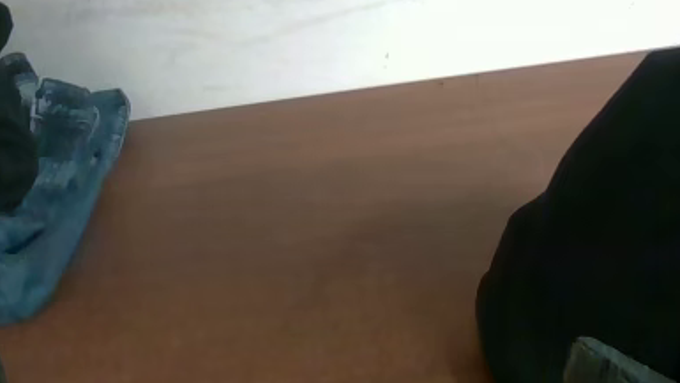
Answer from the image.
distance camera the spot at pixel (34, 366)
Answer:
32.6 cm
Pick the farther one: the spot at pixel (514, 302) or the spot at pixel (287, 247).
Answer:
the spot at pixel (287, 247)
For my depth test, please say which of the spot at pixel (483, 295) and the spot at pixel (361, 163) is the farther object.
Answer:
the spot at pixel (361, 163)
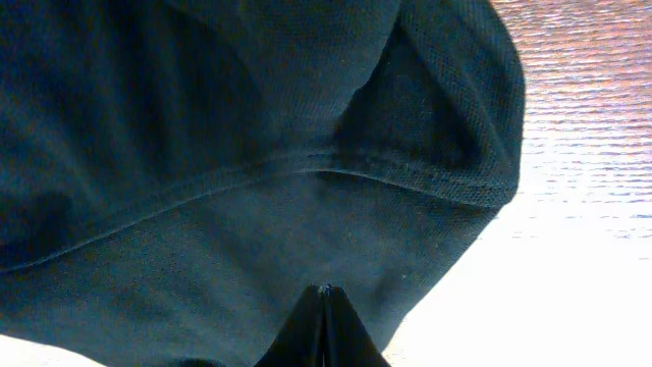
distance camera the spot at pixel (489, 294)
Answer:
14.0 cm
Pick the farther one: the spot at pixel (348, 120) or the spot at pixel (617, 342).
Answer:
the spot at pixel (617, 342)
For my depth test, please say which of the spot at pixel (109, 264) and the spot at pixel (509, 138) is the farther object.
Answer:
the spot at pixel (109, 264)
